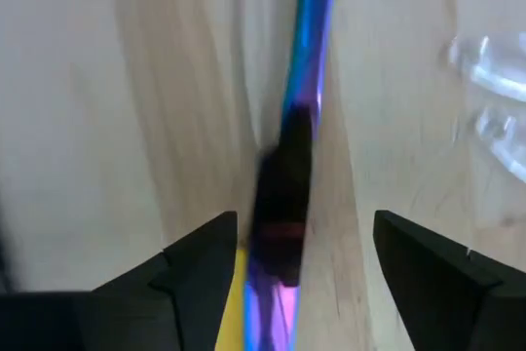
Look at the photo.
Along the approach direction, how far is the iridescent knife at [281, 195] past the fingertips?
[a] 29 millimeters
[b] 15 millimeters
b
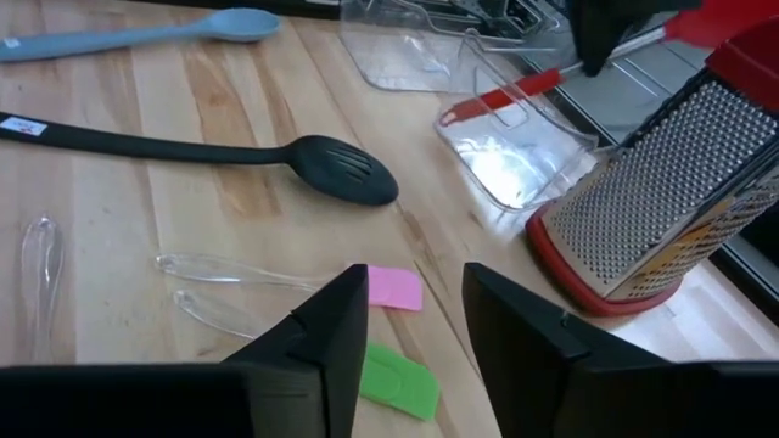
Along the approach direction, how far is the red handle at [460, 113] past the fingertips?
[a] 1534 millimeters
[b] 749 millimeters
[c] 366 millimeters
c
